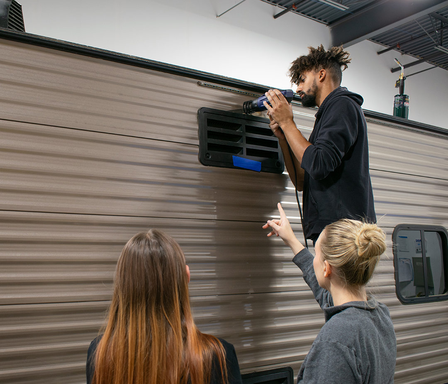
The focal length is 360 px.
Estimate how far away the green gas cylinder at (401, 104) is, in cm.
327.5
